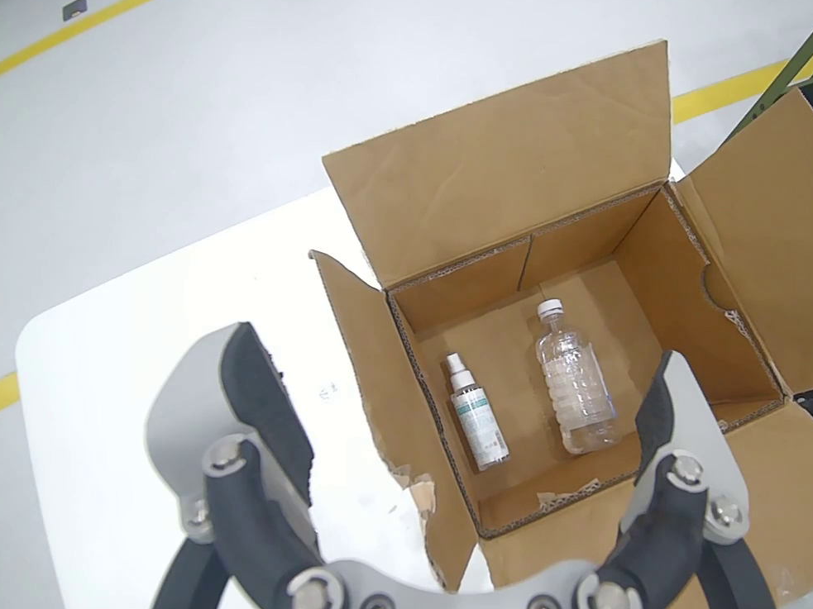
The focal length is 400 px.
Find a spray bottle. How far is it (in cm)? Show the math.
Pixel: (474, 414)
Edge pixels: (451, 354), (495, 464)
Span in the image = √((495 - 451)² + (464 - 354)²) = 118 px
Physical span ≈ 13.9 cm
Depth = focal length × physical span / span in the image = 400 × 13.9 / 118 = 47.1 cm
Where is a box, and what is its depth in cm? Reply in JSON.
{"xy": [528, 169], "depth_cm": 35.0}
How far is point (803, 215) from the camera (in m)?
0.311
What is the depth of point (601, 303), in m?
0.523
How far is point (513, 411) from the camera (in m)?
0.494
